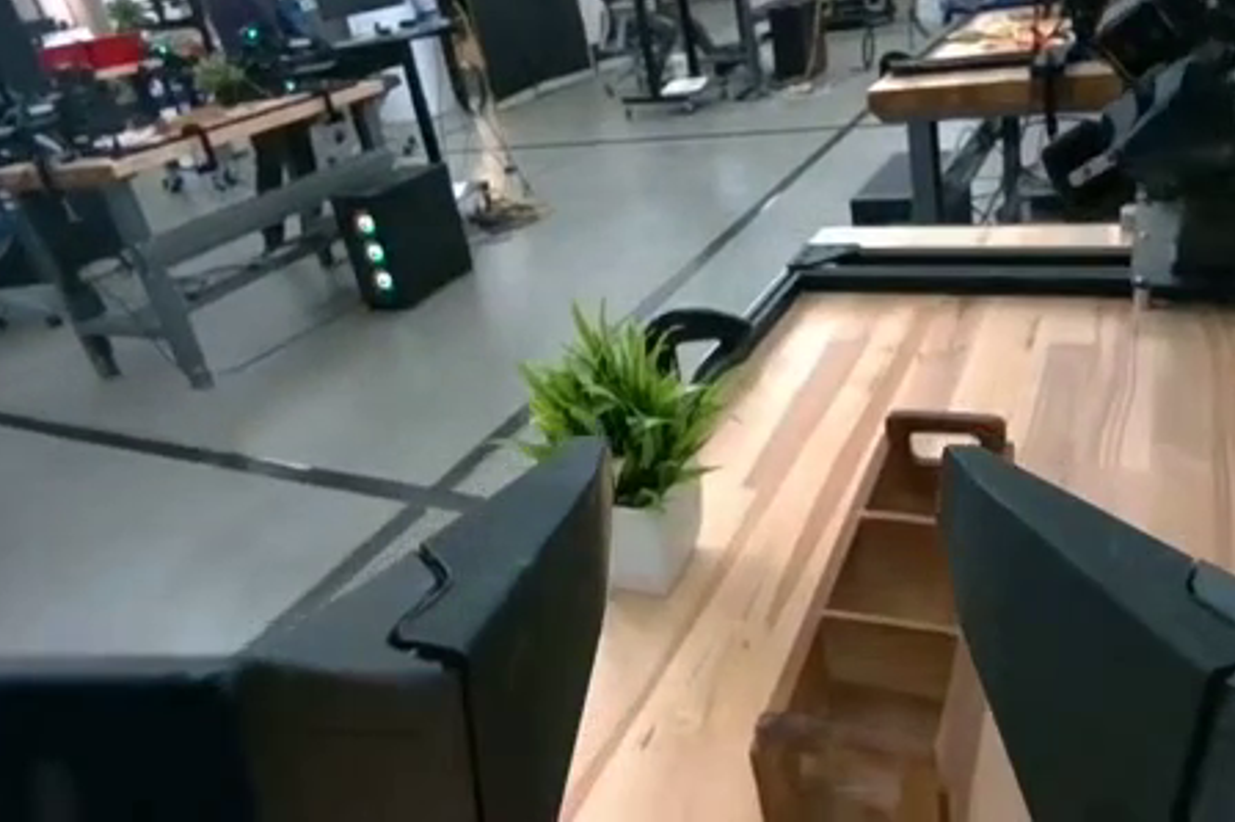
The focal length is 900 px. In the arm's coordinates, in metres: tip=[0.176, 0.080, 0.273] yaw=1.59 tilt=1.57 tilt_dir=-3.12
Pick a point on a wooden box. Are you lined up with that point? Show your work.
Wooden box: at (831, 768)
Where the gripper would land, going straight down: below the picture
Gap right in the picture ≈ -0.004 m
Gap up in the picture ≈ 0.167 m
Picture right, in the arm's axes = (cos(yaw), sin(yaw)) = (cos(1.59), sin(1.59)) = (-0.019, 1.000)
Picture up, in the arm's axes = (-sin(yaw), cos(yaw)) = (-1.000, -0.019)
Move = gap right × picture right + gap up × picture up = -0.004 × (-0.019, 1.000) + 0.167 × (-1.000, -0.019) = (-0.167, -0.007) m
New position = tip + move = (0.176, 0.080) + (-0.167, -0.007) = (0.009, 0.073) m
Length of the move = √((-0.167)² + (-0.007)²) = 0.167 m
Lined up (within 0.02 m)? 0.167 ≥ 0.02, so no
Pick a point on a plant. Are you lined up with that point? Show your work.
Plant: at (605, 393)
Where the gripper would land, going straight down: below the picture
Gap right in the picture ≈ -0.092 m
Gap up in the picture ≈ 0.335 m
Picture right, in the arm's axes = (cos(yaw), sin(yaw)) = (cos(1.59), sin(1.59)) = (-0.019, 1.000)
Picture up, in the arm's axes = (-sin(yaw), cos(yaw)) = (-1.000, -0.019)
Move = gap right × picture right + gap up × picture up = -0.092 × (-0.019, 1.000) + 0.335 × (-1.000, -0.019) = (-0.333, -0.098) m
New position = tip + move = (0.176, 0.080) + (-0.333, -0.098) = (-0.157, -0.018) m
Length of the move = √((-0.333)² + (-0.098)²) = 0.347 m
Lined up (within 0.02 m)? 0.347 ≥ 0.02, so no
